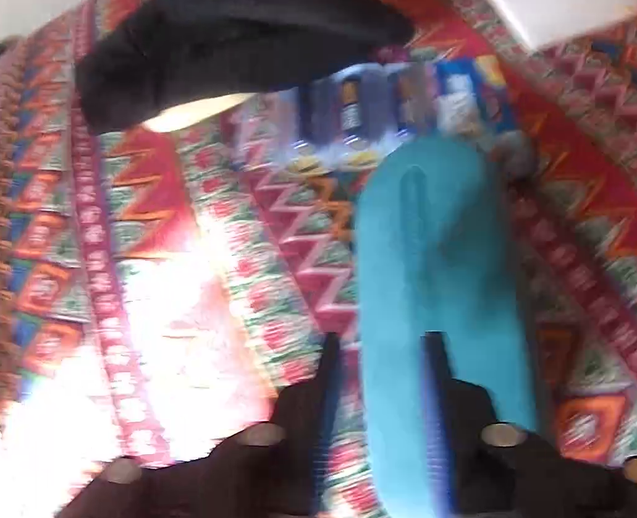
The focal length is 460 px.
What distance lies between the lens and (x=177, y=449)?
0.192 m

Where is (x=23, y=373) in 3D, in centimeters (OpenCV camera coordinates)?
(-17.2, 6.8, 22.2)

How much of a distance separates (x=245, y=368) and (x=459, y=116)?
0.582 feet

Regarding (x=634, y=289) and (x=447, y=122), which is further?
(x=447, y=122)

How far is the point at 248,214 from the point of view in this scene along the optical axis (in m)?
0.241

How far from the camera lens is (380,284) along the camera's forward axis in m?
0.154

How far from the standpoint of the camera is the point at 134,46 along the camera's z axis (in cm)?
22.7

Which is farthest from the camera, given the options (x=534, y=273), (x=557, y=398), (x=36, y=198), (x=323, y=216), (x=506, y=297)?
(x=36, y=198)

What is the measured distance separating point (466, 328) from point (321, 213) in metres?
0.120

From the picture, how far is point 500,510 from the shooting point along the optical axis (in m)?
0.060

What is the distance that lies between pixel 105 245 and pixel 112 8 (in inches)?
11.44

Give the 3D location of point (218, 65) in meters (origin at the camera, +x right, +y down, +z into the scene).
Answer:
(-0.057, -0.103, 0.233)

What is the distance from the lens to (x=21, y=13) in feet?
1.495

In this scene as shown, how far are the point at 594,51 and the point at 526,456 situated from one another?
0.306 metres

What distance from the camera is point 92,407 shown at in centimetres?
20.7

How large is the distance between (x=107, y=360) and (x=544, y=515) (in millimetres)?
218

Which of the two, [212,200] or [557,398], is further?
[212,200]

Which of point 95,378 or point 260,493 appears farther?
point 95,378

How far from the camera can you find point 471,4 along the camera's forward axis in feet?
0.969

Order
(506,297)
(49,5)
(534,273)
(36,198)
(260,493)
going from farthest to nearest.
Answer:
1. (49,5)
2. (36,198)
3. (534,273)
4. (506,297)
5. (260,493)

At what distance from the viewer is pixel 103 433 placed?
20.0 cm

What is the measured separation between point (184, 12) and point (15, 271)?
0.630 feet

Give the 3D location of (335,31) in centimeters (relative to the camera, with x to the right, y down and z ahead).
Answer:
(0.6, -11.8, 22.0)
